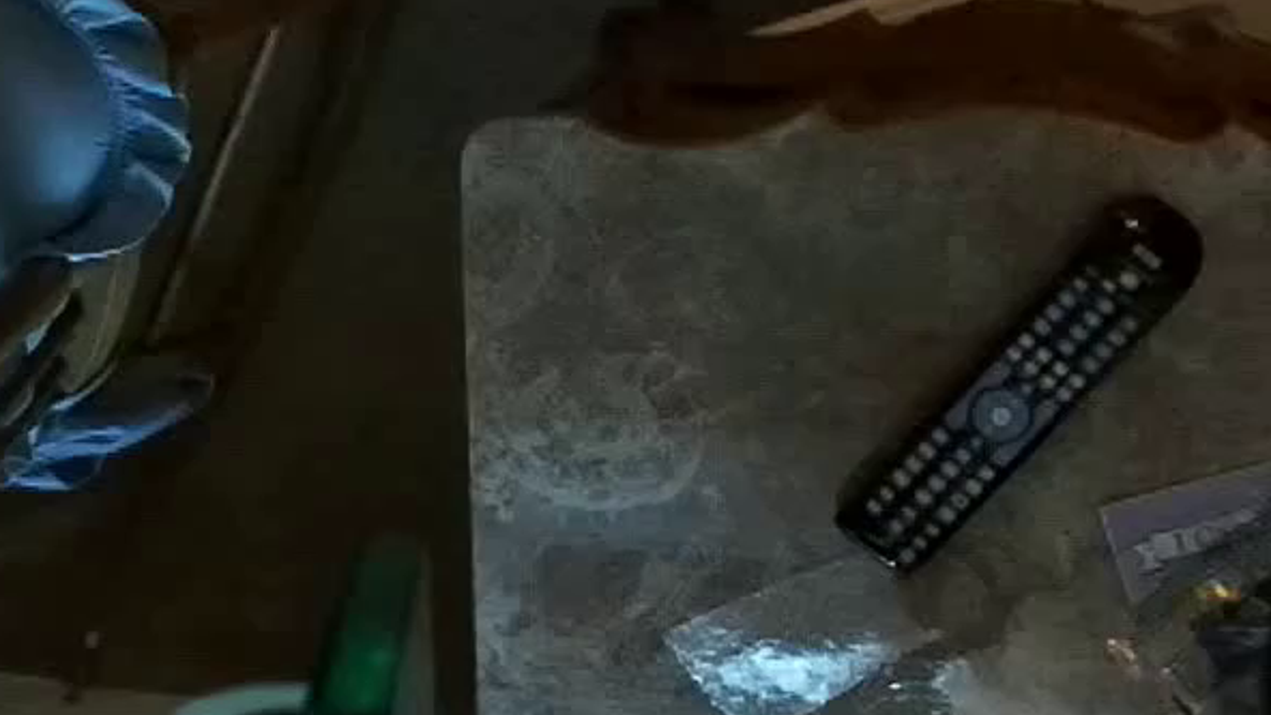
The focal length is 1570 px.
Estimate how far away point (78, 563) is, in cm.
166.2
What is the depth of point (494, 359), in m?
0.82
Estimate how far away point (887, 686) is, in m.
0.83
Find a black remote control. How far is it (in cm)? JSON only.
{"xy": [911, 499], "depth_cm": 76.1}
